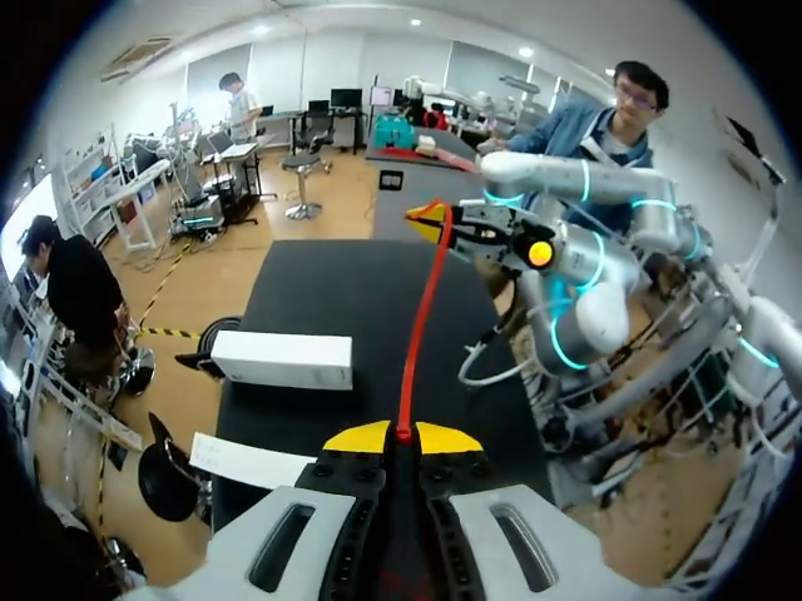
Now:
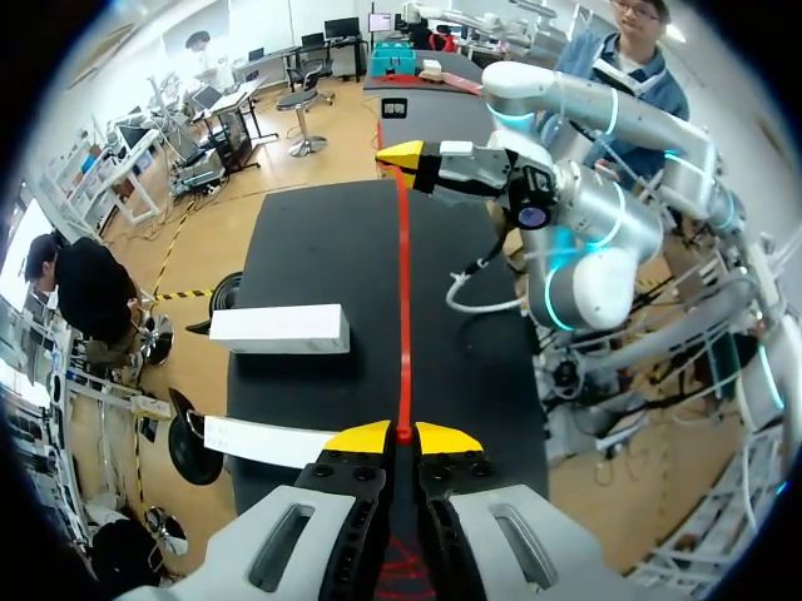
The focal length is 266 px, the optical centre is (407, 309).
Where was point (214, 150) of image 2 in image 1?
[217, 198]
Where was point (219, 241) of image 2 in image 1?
[212, 287]
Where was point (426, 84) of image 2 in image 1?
[421, 159]
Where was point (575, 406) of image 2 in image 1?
[567, 458]
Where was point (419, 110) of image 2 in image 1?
[413, 184]
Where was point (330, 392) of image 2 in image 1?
[331, 427]
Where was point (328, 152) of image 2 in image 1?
[323, 219]
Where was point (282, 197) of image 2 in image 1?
[290, 243]
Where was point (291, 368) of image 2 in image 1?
[291, 401]
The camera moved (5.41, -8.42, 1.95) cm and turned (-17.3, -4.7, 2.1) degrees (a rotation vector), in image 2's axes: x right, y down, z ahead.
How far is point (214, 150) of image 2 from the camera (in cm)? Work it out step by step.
In image 1: (217, 198)
Lens distortion: too large to triangulate
Depth ≈ 163.6 cm
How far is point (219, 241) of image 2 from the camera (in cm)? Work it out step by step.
In image 1: (212, 287)
Lens distortion: too large to triangulate
Depth ≈ 159.4 cm
